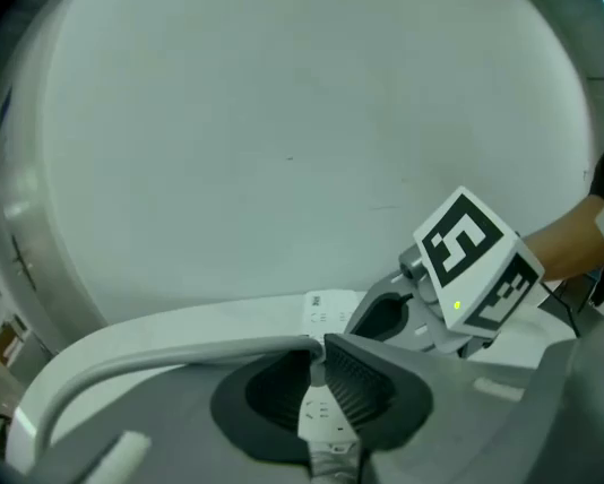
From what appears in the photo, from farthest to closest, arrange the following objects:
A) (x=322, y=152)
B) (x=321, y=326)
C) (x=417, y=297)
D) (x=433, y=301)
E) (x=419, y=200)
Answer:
(x=419, y=200), (x=322, y=152), (x=321, y=326), (x=417, y=297), (x=433, y=301)

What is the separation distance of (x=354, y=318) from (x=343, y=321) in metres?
0.044

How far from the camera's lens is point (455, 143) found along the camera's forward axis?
240mm

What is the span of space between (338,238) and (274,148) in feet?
0.600

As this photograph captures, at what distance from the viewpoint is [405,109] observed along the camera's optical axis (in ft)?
0.722

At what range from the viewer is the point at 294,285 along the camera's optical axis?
333 mm

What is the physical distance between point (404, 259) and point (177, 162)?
34.2 centimetres

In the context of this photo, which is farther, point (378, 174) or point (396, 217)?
point (396, 217)

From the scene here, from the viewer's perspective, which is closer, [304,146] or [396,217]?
[304,146]

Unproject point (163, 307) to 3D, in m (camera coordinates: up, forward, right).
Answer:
(-0.154, 0.339, -0.339)

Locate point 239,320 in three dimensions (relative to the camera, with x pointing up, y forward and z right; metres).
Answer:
(-0.142, 0.286, -0.116)

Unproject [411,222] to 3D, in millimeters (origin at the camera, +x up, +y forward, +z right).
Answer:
(41, 298, 214)

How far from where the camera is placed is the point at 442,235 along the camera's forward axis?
101mm

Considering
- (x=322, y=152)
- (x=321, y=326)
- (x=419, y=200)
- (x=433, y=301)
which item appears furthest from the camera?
(x=419, y=200)

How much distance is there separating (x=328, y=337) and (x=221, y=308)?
29.8cm

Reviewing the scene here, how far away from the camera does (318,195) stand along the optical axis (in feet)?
0.893

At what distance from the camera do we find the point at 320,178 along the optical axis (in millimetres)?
262

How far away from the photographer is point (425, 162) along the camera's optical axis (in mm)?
256

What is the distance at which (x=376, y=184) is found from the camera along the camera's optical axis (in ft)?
0.885

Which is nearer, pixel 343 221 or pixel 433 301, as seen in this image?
pixel 433 301

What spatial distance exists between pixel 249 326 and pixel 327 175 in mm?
284

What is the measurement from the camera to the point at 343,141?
242 mm

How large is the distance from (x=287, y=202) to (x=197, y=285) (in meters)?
0.252
